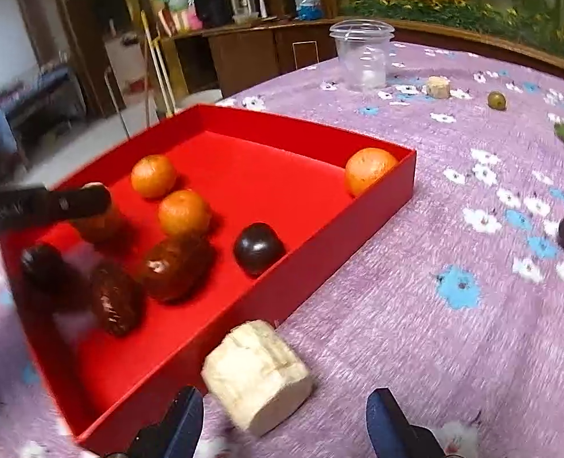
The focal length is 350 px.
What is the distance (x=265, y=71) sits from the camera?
4.929ft

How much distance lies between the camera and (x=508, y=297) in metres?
0.15

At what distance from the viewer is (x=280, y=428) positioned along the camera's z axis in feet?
0.40

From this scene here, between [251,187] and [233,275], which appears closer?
[233,275]

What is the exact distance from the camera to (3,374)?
15.2 cm

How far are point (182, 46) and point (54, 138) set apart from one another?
7.874 ft

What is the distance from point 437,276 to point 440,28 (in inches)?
49.63

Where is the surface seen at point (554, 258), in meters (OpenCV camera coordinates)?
(0.167, 0.008, 0.170)

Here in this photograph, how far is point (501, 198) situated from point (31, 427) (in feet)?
1.07

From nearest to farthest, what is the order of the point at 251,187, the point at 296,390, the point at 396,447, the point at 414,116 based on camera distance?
the point at 396,447, the point at 296,390, the point at 251,187, the point at 414,116

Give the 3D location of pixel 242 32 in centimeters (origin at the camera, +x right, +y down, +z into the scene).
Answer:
(-17.4, -90.9, 142.1)

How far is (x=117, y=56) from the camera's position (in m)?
3.74

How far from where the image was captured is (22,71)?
3.42 m

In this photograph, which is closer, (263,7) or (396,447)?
(396,447)

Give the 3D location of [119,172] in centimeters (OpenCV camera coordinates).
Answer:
(-15.1, -5.8, 30.5)

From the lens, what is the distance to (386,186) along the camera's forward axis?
0.19 meters

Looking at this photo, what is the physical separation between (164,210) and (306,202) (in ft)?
0.30

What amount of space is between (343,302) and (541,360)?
0.10 meters

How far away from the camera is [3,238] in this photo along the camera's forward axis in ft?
0.73

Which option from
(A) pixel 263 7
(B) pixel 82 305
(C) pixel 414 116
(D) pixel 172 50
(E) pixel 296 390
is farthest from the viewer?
(D) pixel 172 50

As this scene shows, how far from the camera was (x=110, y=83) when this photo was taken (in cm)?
322.0

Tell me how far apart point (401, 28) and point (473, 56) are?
75.4cm

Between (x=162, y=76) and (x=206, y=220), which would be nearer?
(x=206, y=220)
